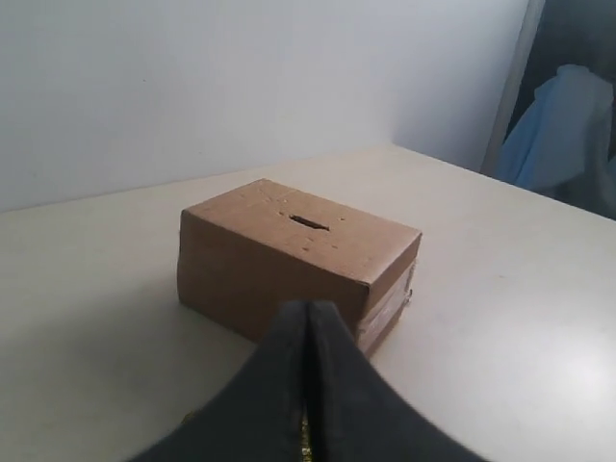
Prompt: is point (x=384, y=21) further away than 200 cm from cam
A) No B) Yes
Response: A

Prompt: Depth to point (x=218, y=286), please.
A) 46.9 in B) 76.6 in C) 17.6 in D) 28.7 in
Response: C

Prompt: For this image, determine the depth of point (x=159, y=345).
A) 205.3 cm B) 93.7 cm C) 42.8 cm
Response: C

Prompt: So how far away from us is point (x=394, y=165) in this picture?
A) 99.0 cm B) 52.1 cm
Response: A

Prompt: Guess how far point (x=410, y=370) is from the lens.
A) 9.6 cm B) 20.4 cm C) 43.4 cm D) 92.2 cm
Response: C

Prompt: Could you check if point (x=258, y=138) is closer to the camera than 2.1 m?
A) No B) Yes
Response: B

